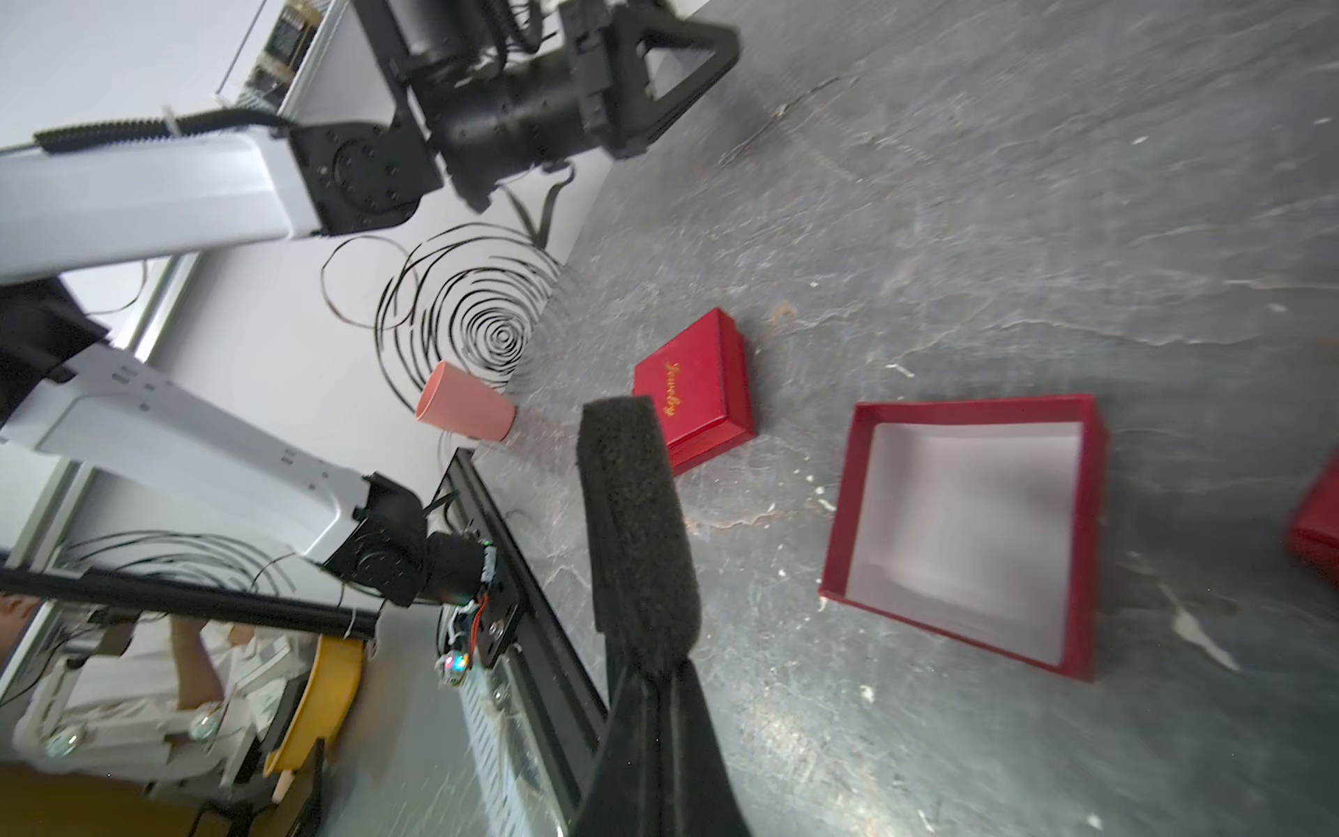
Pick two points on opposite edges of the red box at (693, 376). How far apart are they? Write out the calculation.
Real span ≈ 8.6 cm
Edge pixels: (674, 338), (729, 449)
Span in pixels = √((729 − 674)² + (449 − 338)²) = 124 px
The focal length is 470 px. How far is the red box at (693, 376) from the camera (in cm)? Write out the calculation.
Depth = focal length × real span ÷ span in pixels = 470 × 8.6 ÷ 124 = 32.6 cm
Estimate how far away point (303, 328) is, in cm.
63.0
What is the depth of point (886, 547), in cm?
21.1
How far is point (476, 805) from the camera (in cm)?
36.3
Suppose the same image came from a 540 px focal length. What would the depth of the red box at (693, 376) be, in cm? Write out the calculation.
Depth = focal length × real span ÷ span in pixels = 540 × 8.6 ÷ 124 = 37.5 cm
